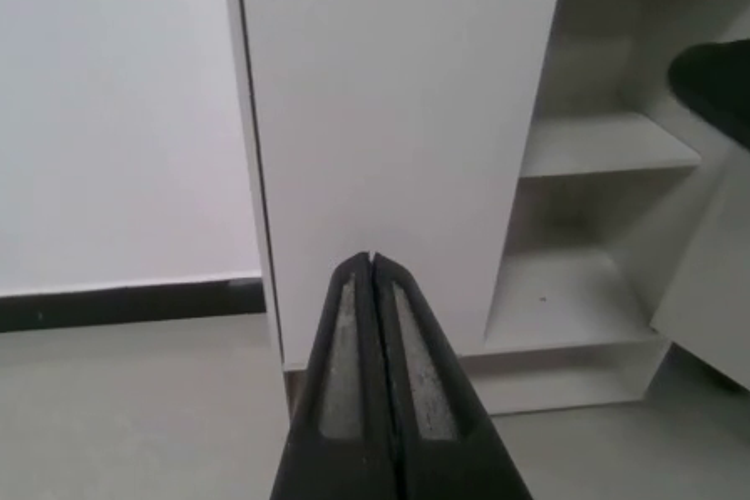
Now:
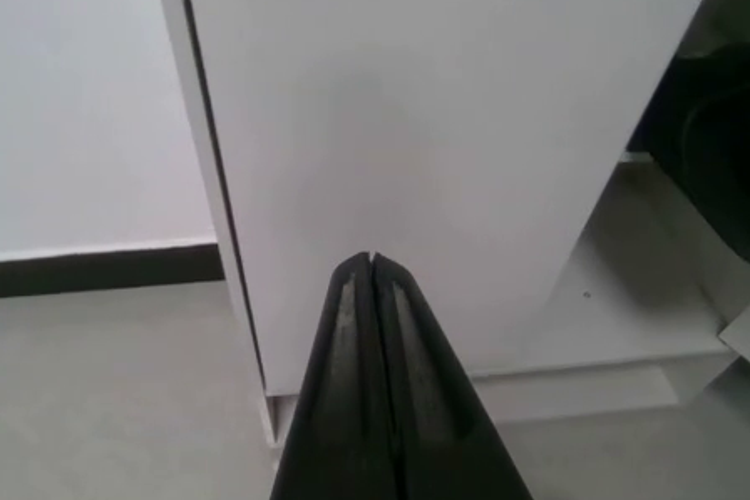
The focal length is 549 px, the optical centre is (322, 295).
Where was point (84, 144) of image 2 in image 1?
[152, 195]
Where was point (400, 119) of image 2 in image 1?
[384, 135]
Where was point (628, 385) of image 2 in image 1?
[589, 382]
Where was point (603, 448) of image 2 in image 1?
[572, 432]
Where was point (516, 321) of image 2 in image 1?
[480, 300]
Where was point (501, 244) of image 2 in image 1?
[459, 230]
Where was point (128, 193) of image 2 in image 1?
[180, 234]
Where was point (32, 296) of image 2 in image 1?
[93, 325]
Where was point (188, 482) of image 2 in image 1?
[224, 462]
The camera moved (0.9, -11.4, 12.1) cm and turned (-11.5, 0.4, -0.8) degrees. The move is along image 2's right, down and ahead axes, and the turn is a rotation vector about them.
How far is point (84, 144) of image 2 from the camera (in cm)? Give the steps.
In image 1: (152, 195)
Lens distortion: small
Without the rotation = (152, 195) rotated by (11.5, -0.4, 0.8) degrees = (140, 72)
Parallax in y = 72 - 144 = -72 px
Pixels from centre = 72 - 295 = -223 px
Depth = (focal length × move down - pixels from centre × move ahead) / parallax = (549 × (-11.4) - (-223) × 12.1) / (-72) = (-6258.6 - (-2698.3)) / (-72) = -3560.3 / (-72) = 49.4 cm
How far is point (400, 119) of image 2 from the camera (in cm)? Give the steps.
In image 1: (384, 135)
Lens distortion: small
Without the rotation = (384, 135) rotated by (11.5, -0.4, 0.8) degrees = (388, 7)
Parallax in y = 7 - 119 = -112 px
Pixels from centre = 7 - 295 = -288 px
Depth = (focal length × move down - pixels from centre × move ahead) / parallax = (549 × (-11.4) - (-288) × 12.1) / (-112) = (-6258.6 - (-3484.8)) / (-112) = -2773.8 / (-112) = 24.8 cm
